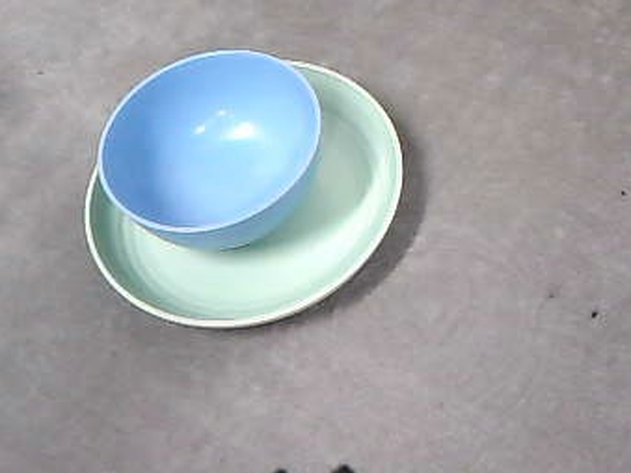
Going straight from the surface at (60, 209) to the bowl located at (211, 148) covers 11.2 centimetres.
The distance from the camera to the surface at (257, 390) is 46.6 centimetres.
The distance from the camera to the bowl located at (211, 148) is 54.5 centimetres.
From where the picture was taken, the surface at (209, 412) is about 46.4 centimetres away.
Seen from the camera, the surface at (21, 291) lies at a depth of 53.2 centimetres.
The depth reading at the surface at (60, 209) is 56.4 centimetres.
